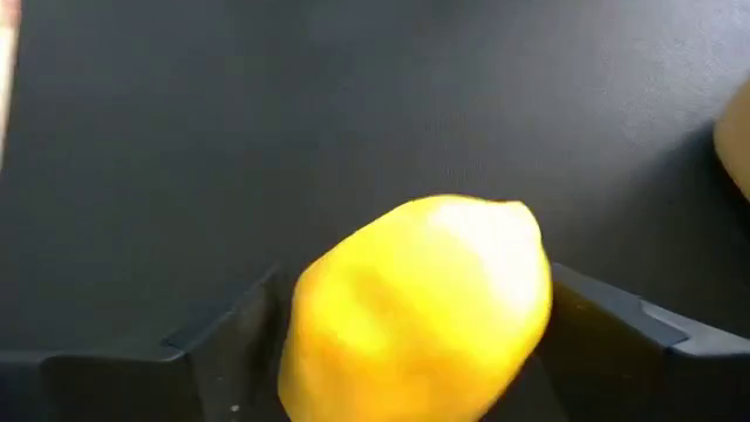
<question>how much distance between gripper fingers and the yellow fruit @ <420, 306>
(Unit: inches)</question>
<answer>1.1</answer>
